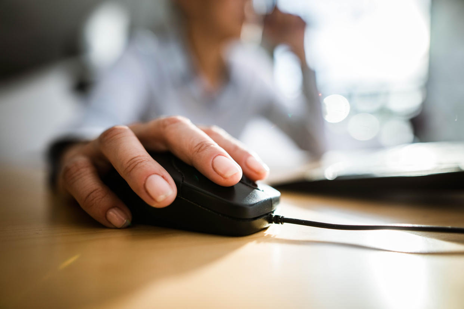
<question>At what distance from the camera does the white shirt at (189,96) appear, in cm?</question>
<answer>Approx. 65.0 cm.</answer>
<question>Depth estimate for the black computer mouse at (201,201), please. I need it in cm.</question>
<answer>Approx. 18.7 cm.</answer>
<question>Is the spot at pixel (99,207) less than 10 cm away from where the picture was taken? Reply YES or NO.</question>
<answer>NO.</answer>
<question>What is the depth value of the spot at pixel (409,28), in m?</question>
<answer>Approx. 0.700 m.</answer>
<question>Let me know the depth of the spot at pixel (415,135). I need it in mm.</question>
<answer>Approx. 812 mm.</answer>
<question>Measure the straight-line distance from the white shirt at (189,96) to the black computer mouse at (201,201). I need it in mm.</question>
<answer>Approx. 490 mm.</answer>
